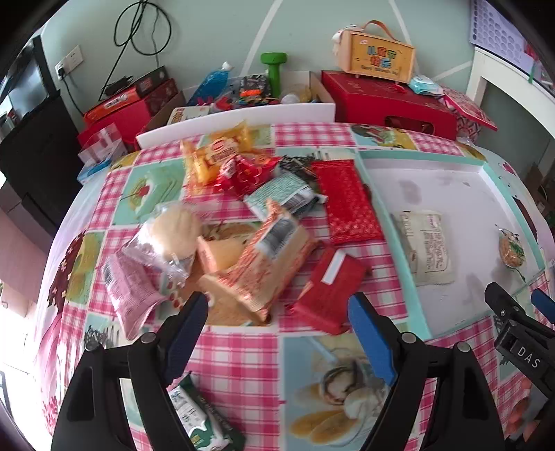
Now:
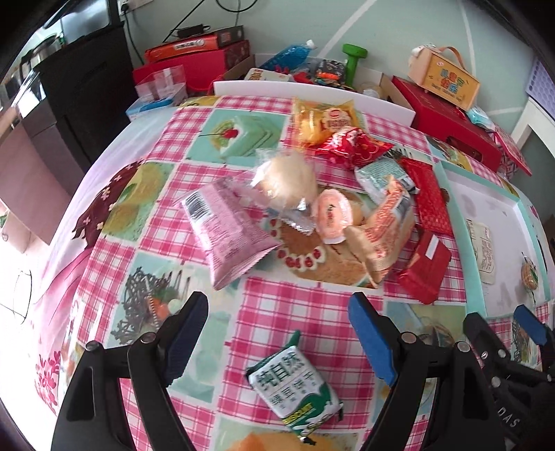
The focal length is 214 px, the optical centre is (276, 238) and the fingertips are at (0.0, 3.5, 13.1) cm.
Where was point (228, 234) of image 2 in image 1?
[123, 297]
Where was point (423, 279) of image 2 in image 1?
[317, 310]
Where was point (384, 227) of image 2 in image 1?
[241, 269]
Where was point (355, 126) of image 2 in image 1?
[243, 150]
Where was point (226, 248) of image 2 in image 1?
[124, 308]
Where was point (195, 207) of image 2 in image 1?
[107, 275]
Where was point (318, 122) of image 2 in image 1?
[203, 161]
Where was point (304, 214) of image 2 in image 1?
[180, 266]
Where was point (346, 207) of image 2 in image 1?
[208, 254]
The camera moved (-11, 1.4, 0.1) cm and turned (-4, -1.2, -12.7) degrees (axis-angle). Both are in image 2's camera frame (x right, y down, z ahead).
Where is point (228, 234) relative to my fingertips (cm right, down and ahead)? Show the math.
Match in image 1: (123, 297)
Lens distortion: too large to triangulate
Depth ≈ 16.0 cm
Right of the camera = (x - centre x) · depth / focal length = (228 - 276) · 16.0 / 214 = -3.6 cm
Down from the camera = (y - centre y) · depth / focal length = (234 - 238) · 16.0 / 214 = -0.3 cm
From the fingertips = (right, down, depth) - fingertips = (-3.6, -0.3, 16.0) - (0.0, 3.5, 13.1) = (-3.6, -3.8, 2.9) cm
Between the fingers? no
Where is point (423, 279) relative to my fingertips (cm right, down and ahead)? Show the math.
Match in image 1: (317, 310)
Lens distortion: too large to triangulate
Depth ≈ 15.6 cm
Right of the camera ≈ 13.2 cm
Down from the camera ≈ 3.6 cm
From the fingertips = (right, down, depth) - fingertips = (13.2, 3.6, 15.6) - (0.0, 3.5, 13.1) = (13.2, 0.1, 2.5) cm
Between the fingers? no
